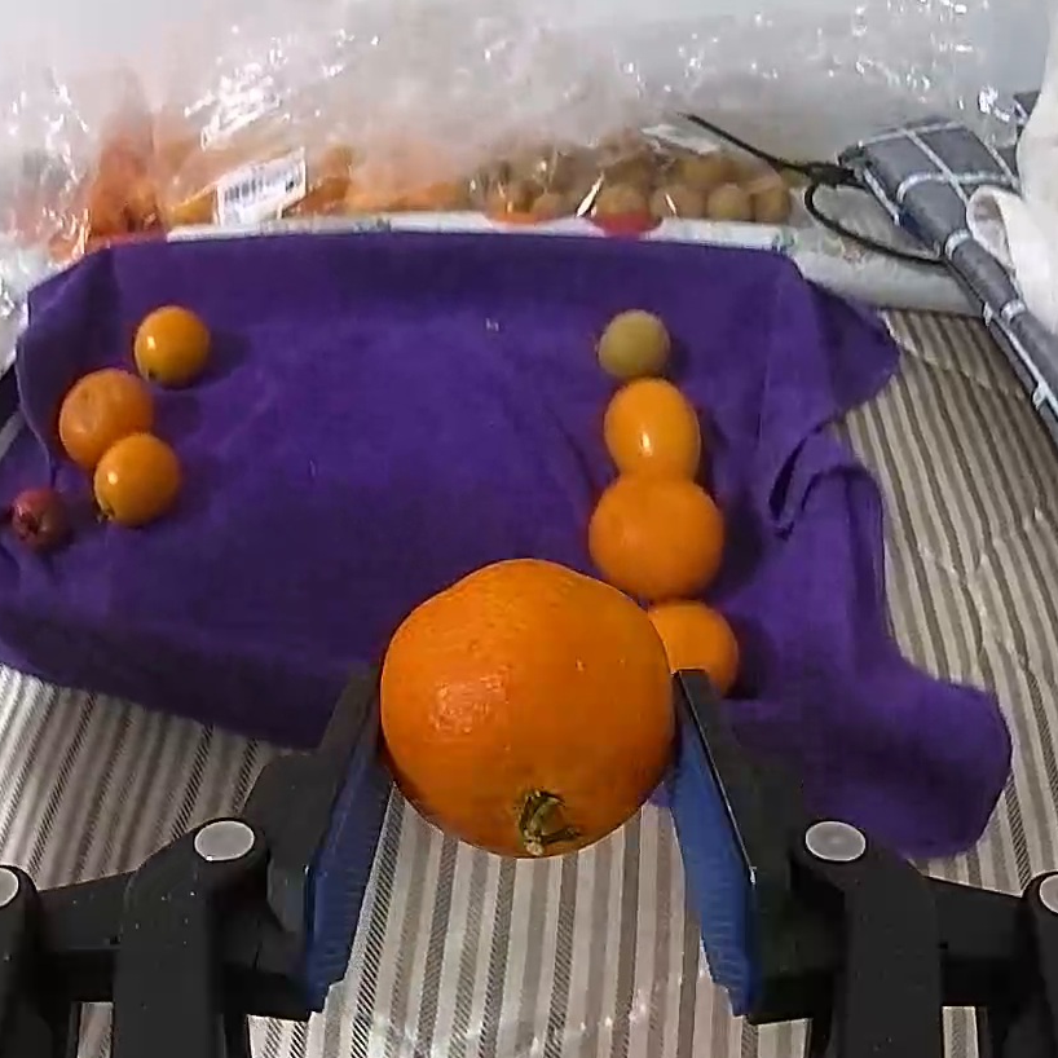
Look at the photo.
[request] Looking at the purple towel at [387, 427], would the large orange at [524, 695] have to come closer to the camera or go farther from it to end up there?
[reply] farther
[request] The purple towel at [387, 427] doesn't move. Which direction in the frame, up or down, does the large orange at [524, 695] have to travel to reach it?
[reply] up
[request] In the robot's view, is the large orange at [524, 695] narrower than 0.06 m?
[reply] yes
